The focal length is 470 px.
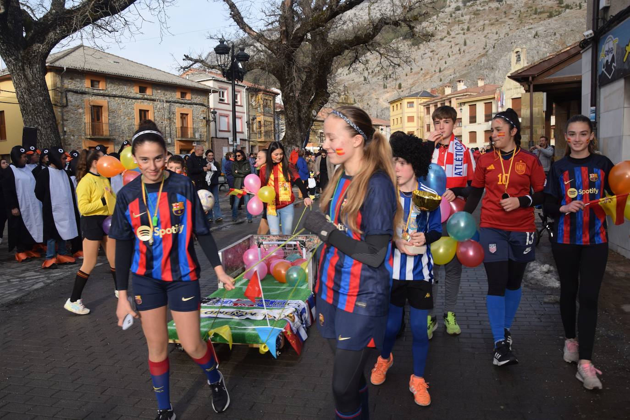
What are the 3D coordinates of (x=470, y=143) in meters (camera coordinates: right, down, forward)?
(22.78, -9.69, 68.50)

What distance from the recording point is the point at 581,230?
150 inches

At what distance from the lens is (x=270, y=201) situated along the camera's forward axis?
7.36 m

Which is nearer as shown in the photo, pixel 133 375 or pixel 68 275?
pixel 133 375

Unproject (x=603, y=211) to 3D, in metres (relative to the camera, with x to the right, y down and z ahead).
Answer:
(2.38, 0.01, 3.86)

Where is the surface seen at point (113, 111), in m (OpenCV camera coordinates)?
(-17.01, -8.28, 39.44)

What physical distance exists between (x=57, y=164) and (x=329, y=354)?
6.44 meters

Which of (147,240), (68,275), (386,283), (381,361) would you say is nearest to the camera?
(386,283)

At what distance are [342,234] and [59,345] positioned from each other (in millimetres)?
3946

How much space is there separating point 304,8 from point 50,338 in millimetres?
19426

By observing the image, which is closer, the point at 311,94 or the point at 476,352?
the point at 476,352

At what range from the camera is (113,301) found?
250 inches

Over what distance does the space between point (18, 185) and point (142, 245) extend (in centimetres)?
749

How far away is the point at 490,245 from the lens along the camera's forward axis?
4.09 m

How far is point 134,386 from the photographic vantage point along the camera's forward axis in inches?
154

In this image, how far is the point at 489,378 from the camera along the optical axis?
3.87m

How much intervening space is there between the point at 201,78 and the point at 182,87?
7.74 meters

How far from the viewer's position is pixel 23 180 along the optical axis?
29.7 ft

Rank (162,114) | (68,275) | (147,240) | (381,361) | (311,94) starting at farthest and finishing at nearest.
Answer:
1. (162,114)
2. (311,94)
3. (68,275)
4. (381,361)
5. (147,240)

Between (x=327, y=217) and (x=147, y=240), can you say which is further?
(x=147, y=240)

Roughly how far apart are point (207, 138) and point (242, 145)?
8.27 metres

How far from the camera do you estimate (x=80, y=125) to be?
3706 cm

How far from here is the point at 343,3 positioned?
66.5 feet
